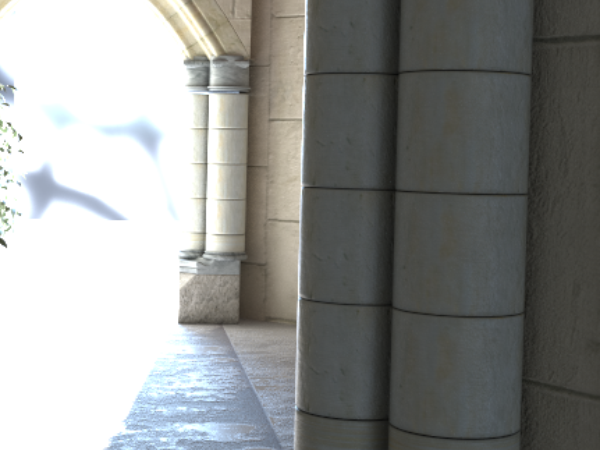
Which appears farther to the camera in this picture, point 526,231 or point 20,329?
point 20,329

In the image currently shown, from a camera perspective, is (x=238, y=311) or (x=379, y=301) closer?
(x=379, y=301)

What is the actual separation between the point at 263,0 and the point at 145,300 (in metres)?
2.51

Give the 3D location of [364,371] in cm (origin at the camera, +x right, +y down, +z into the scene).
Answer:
(13, 29, 249)

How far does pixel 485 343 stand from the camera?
7.72ft

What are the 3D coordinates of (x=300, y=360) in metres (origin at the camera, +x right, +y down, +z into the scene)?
(0.00, 0.28, 2.58)

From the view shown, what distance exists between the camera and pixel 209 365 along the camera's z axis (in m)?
6.53

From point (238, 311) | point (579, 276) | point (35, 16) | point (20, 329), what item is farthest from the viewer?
point (35, 16)

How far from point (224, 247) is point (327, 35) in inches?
223

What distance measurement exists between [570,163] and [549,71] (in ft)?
0.62

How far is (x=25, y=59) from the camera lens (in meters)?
9.70

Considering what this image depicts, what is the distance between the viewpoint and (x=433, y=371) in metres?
2.36

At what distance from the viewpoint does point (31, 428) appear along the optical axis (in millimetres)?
4948

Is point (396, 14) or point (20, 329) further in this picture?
point (20, 329)

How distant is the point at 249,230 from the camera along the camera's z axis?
27.6ft

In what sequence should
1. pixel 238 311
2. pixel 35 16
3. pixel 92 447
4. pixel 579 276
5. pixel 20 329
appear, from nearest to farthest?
pixel 579 276 → pixel 92 447 → pixel 20 329 → pixel 238 311 → pixel 35 16

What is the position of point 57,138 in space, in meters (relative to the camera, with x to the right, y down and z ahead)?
(-1.93, -0.69, 9.77)

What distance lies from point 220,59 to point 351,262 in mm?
5719

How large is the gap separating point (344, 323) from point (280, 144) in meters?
5.79

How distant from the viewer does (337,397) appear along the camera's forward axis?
2.50 meters

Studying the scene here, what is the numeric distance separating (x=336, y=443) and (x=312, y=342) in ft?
0.69

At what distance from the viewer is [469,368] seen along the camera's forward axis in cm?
235

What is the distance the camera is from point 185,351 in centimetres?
696
